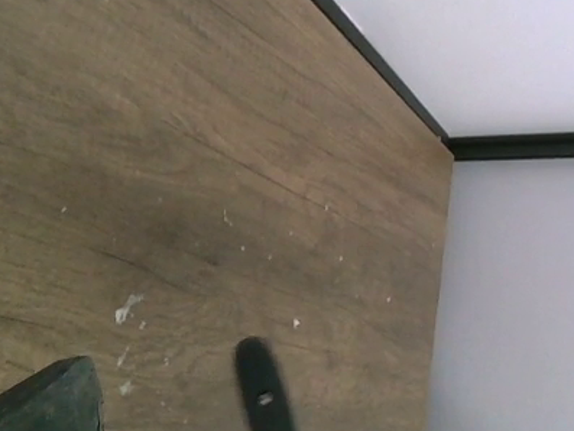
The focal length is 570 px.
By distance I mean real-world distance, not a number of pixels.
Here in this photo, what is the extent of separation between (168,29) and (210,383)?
0.238m

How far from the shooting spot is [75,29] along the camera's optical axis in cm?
31.1

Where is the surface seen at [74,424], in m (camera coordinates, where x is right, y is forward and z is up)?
(-0.033, 0.093, -0.032)

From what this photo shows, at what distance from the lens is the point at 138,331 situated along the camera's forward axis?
351mm

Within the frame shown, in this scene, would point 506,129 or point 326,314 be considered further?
point 506,129

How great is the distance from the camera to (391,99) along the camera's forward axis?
62.5 centimetres

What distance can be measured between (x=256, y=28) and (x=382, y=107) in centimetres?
21.9

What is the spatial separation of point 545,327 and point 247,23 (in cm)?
54.7

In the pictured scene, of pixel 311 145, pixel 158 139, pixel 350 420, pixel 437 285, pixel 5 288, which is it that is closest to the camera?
pixel 5 288

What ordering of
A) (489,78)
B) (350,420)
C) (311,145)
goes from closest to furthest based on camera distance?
(311,145) < (350,420) < (489,78)

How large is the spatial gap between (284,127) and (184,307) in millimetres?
168

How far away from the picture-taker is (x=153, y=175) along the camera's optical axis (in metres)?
0.357

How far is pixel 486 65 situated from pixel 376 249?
0.808 feet

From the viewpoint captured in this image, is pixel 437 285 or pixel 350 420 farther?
pixel 437 285

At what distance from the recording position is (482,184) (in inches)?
32.08

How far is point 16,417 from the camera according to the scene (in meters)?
0.078

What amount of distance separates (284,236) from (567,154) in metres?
0.487

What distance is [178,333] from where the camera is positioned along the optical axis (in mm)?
377

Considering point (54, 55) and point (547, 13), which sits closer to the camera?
point (54, 55)

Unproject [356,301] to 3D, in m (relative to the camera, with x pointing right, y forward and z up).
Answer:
(0.070, 0.565, -0.085)

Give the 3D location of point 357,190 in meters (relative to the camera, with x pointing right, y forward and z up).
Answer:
(0.072, 0.565, 0.026)

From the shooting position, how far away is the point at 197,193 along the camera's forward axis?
15.22 inches

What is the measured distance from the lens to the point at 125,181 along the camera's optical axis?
340mm
